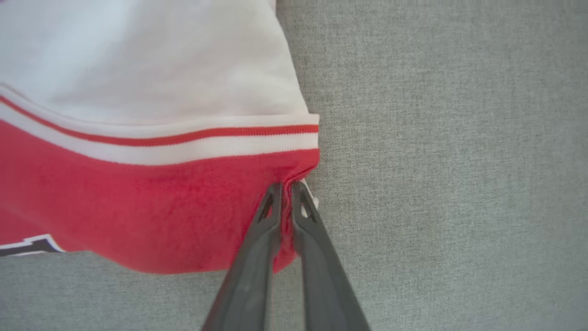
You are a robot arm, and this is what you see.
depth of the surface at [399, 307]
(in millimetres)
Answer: 131 mm.
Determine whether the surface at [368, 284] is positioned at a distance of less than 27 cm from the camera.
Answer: Yep.
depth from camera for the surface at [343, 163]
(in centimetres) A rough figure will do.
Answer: 12 cm.
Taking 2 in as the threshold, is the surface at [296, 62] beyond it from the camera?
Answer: Yep.
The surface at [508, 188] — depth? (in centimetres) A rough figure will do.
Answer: 13 cm.
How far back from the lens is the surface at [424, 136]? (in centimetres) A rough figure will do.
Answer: 12 cm.
